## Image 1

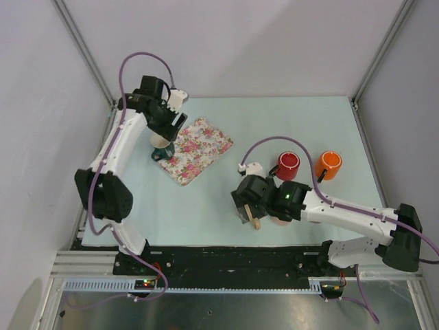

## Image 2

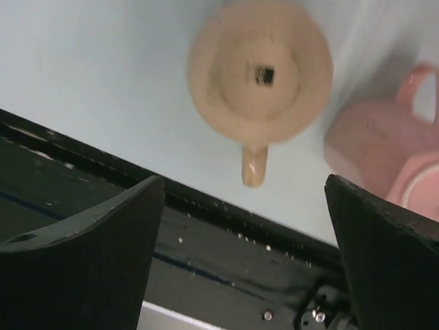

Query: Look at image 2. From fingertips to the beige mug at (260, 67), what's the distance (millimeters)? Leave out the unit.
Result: 67
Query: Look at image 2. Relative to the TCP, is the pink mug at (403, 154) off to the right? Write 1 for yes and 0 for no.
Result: 1
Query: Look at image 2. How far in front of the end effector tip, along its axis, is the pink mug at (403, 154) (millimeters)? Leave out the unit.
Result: 24
